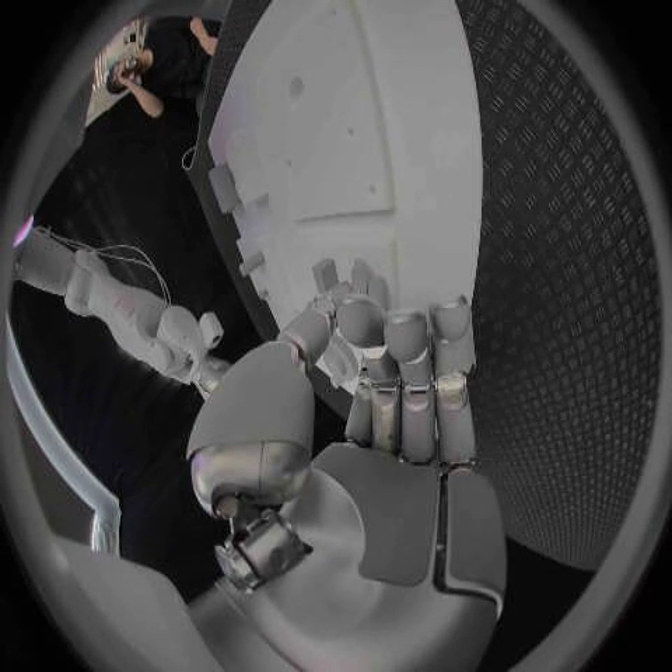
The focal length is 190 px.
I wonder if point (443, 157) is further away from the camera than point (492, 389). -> no
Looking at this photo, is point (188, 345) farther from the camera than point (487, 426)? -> yes
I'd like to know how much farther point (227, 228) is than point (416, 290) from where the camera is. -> From the viewpoint, point (227, 228) is farther than point (416, 290) by approximately 10.5 inches.
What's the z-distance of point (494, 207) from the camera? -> Point (494, 207) has a depth from the camera of 2.6 inches.
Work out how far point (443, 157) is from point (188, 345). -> The 3D distance between point (443, 157) and point (188, 345) comes to 15.7 inches.
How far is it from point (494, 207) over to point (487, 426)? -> As the crow flies, point (494, 207) to point (487, 426) is 5.6 inches.
